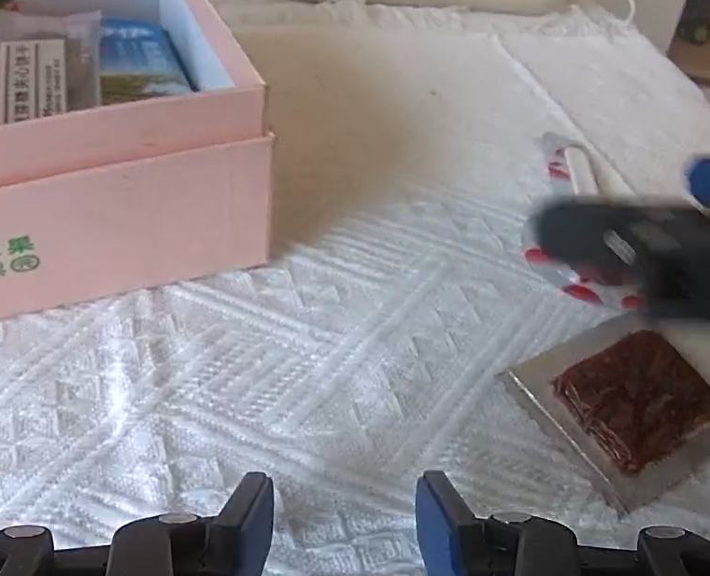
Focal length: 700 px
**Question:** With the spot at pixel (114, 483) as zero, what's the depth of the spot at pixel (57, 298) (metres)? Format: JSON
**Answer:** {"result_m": 0.036}

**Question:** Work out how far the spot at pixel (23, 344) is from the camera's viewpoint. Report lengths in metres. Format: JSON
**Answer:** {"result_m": 0.198}

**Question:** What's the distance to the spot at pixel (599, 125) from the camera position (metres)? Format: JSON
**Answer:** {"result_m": 0.352}

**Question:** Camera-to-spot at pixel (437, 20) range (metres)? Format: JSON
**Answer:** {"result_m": 0.422}

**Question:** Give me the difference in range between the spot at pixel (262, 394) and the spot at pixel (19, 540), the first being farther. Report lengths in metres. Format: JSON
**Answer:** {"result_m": 0.114}

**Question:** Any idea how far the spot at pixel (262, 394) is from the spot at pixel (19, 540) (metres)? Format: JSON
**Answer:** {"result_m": 0.116}

